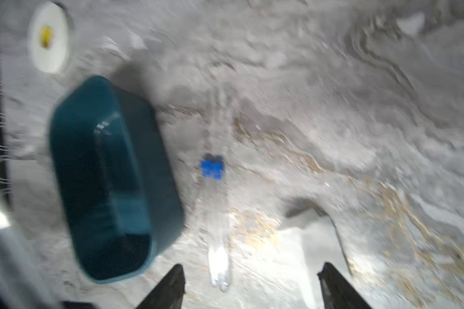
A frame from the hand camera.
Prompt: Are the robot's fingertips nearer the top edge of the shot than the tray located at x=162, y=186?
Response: No.

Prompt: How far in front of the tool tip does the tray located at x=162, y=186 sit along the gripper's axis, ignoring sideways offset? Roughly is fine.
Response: 16 centimeters.

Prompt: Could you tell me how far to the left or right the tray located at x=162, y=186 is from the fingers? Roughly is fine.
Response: Left: 12 centimeters.

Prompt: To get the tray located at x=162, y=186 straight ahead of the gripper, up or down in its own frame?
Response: Down.

